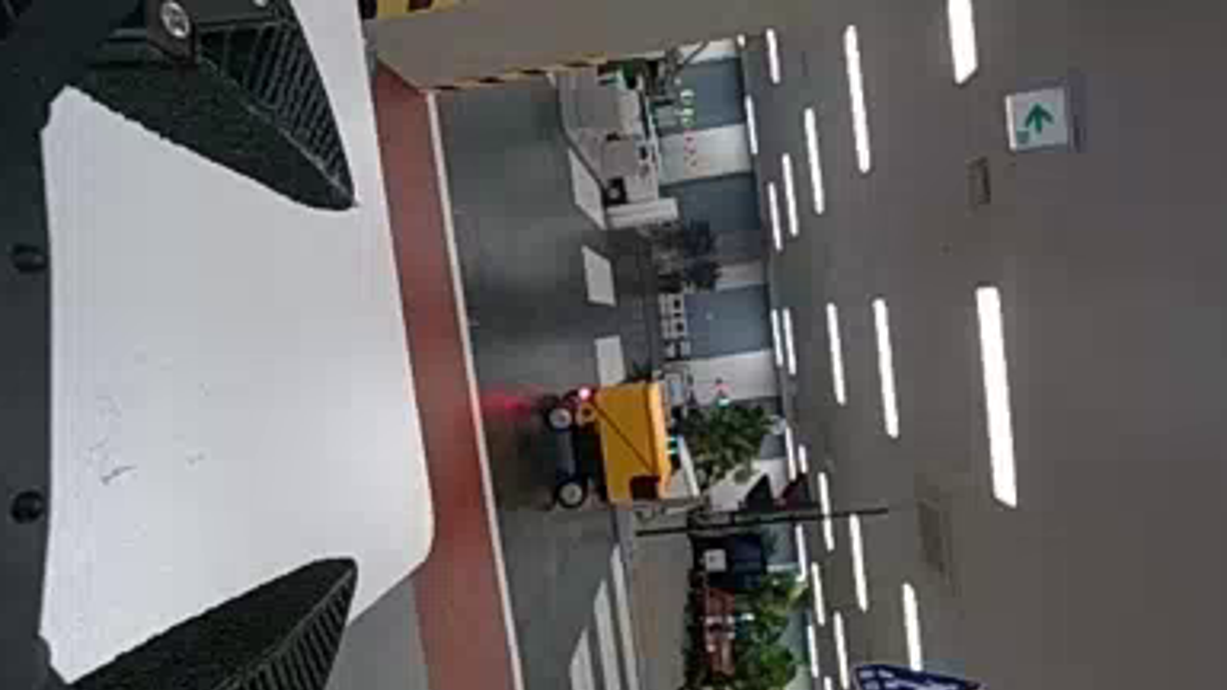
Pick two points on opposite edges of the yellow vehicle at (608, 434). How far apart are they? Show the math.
Actual size ≈ 75.2 cm
Endpoints: (603, 387), (617, 504)
Size in the image = sqrt((617 - 603)^2 + (504 - 387)^2) = 118 px
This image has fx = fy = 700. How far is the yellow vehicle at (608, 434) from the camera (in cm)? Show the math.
Distance = focal length * actual size / size in the image = 700 * 75.2 / 118 = 446.1 cm
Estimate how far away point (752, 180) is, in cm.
1077.6
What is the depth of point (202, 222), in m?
0.377
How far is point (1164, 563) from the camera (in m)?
2.631
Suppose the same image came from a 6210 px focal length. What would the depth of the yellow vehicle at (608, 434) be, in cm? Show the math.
Distance = focal length * actual size / size in the image = 6210 * 75.2 / 118 = 3957.6 cm
